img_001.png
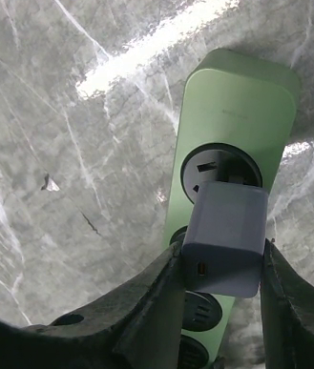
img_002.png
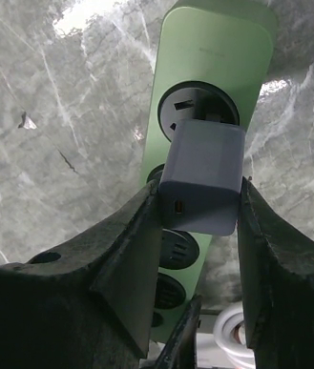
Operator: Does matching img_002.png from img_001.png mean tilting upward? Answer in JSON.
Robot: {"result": "no"}
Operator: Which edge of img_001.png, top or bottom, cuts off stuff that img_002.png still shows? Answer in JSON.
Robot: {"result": "bottom"}
